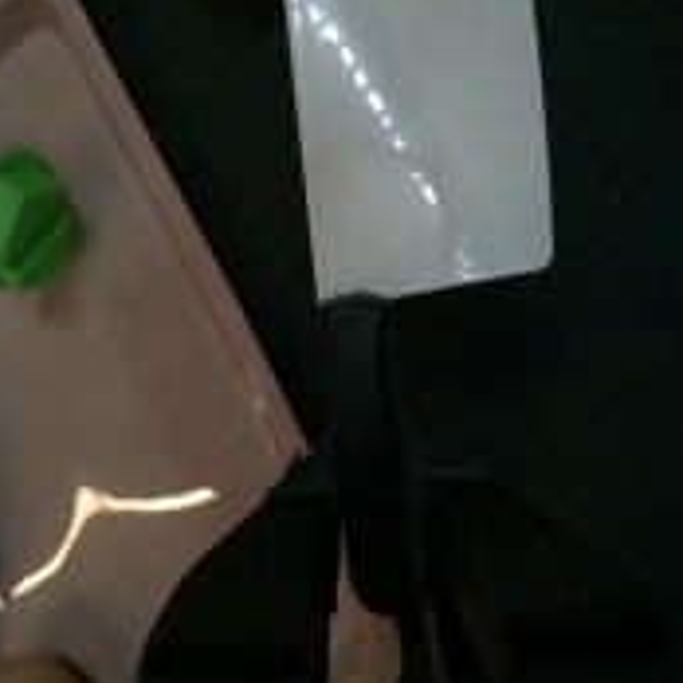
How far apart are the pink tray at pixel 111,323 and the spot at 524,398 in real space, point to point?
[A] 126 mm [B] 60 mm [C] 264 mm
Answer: [A] 126 mm
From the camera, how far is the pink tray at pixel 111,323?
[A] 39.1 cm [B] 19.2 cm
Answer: [B] 19.2 cm
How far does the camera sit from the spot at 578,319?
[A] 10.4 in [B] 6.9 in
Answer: [B] 6.9 in
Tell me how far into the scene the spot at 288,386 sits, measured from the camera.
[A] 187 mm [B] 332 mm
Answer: [A] 187 mm
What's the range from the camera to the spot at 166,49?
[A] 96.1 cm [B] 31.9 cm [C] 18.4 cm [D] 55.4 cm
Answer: [C] 18.4 cm
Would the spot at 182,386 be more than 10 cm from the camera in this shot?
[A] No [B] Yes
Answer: [B] Yes
